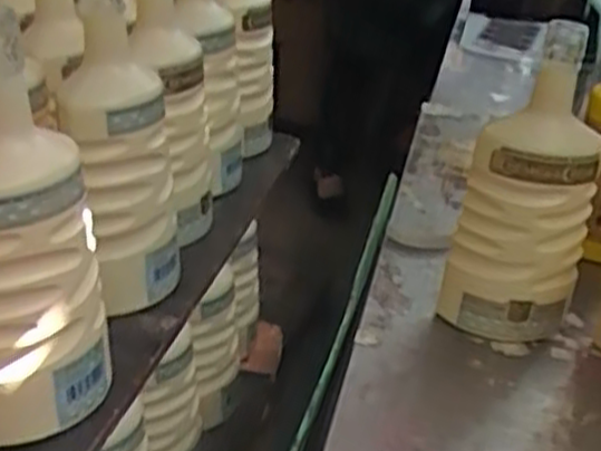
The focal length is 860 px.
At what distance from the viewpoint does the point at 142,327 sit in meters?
0.638

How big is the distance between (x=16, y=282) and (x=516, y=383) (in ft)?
1.233

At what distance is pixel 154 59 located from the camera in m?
0.649

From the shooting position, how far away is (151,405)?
74.9 cm

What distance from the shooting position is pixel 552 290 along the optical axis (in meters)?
0.677

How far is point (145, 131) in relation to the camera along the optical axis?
23.51 inches

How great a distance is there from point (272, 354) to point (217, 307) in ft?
0.657

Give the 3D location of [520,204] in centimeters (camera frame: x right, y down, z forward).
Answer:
(16.1, -1.5, 62.9)

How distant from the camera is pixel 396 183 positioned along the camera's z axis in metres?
0.853

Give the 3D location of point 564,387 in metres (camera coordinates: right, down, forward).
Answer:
(0.202, 0.124, 0.652)

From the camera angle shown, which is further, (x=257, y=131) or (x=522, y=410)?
(x=257, y=131)

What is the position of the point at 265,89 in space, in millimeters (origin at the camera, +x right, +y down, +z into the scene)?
(-34, -134, 857)

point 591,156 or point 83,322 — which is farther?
point 591,156

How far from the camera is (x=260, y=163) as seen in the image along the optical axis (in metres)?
0.881

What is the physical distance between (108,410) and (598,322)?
39.7 cm

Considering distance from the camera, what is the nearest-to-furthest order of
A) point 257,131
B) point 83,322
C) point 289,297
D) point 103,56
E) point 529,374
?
point 83,322 < point 103,56 < point 529,374 < point 257,131 < point 289,297

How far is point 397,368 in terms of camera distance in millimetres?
650

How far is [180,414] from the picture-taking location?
2.674 ft

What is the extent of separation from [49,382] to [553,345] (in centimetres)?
40.0

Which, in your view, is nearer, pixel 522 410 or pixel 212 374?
pixel 522 410

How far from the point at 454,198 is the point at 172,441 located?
37.4 centimetres

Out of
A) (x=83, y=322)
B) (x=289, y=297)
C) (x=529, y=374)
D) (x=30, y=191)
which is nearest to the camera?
(x=30, y=191)

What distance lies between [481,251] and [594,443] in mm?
161
